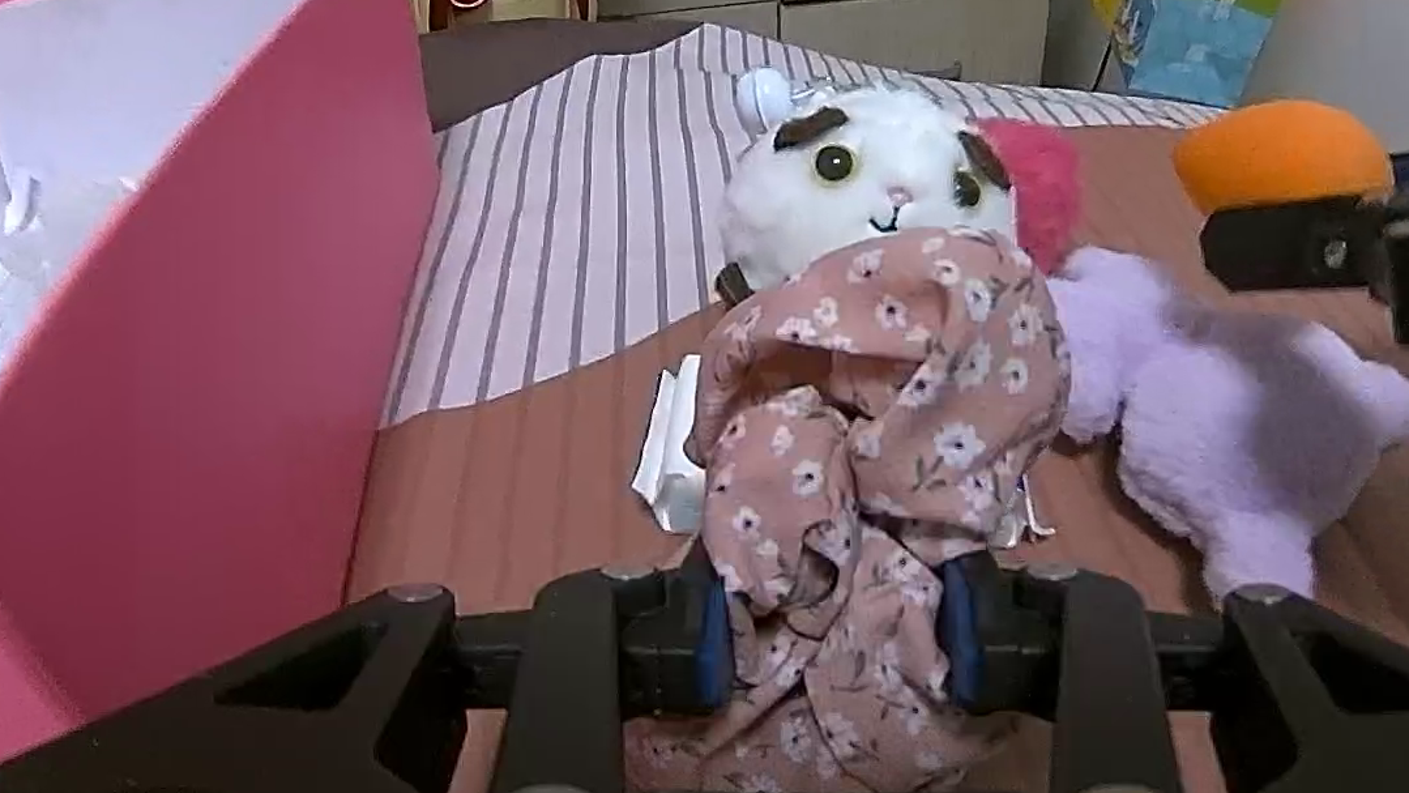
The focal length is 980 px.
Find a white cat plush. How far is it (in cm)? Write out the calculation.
Pixel: (866, 175)
Endpoints: (724, 195), (981, 137)
Apparent span = sqrt((981 - 724)**2 + (195 - 137)**2) = 263 px
Physical span ~ 6.5 cm
Depth = focal length * physical span / apparent span = 980 * 6.5 / 263 = 24.2 cm
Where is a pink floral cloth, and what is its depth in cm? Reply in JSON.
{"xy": [886, 397], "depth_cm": 12.4}
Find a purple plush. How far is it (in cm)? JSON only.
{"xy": [1225, 410], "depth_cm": 20.2}
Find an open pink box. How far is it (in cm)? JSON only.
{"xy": [193, 332], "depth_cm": 12.7}
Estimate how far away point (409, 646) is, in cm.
8.3
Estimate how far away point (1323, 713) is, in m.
0.068
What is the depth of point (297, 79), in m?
0.180
